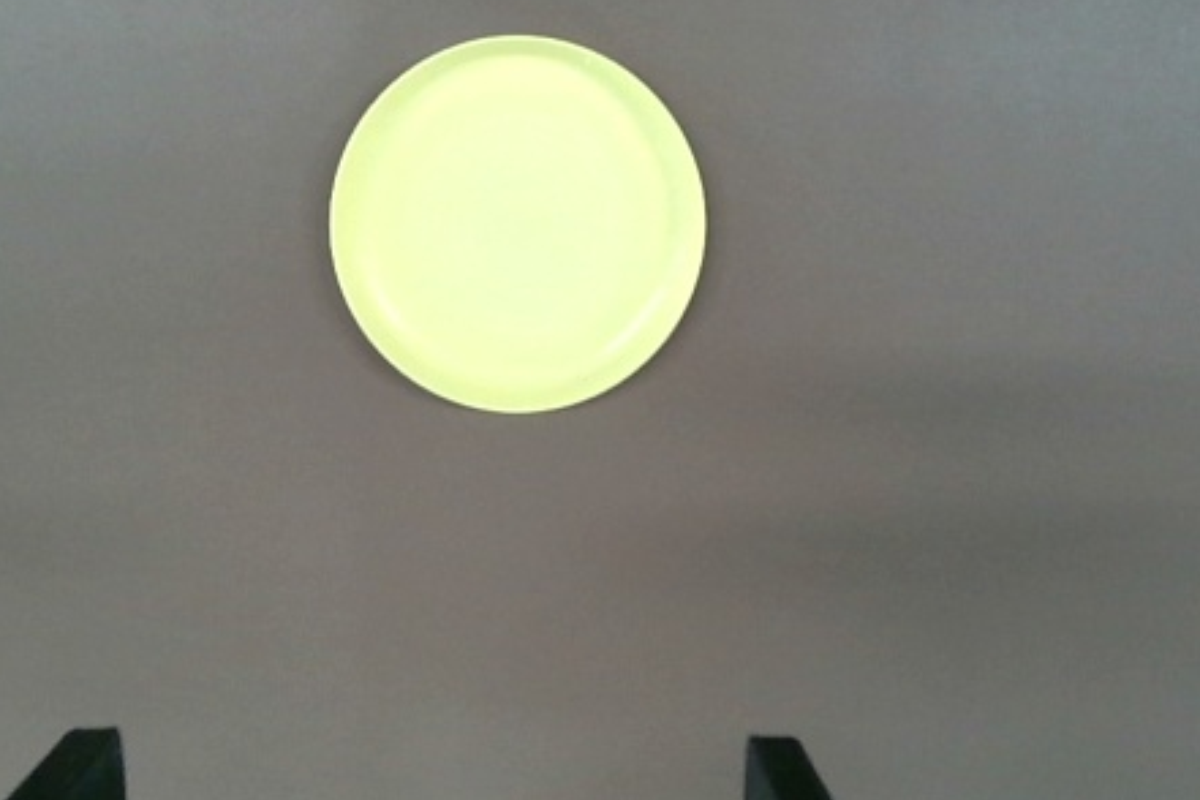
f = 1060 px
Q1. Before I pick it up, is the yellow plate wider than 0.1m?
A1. yes

